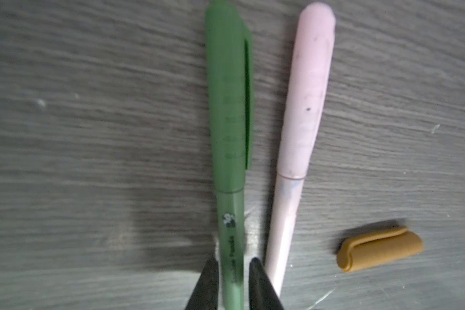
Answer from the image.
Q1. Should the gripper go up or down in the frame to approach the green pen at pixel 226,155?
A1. up

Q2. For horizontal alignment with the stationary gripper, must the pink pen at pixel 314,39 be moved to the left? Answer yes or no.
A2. yes

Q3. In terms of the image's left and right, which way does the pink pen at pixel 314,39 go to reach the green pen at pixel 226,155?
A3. left

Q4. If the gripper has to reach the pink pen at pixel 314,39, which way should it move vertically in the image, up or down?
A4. up

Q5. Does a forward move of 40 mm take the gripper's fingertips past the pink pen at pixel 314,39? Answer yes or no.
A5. yes

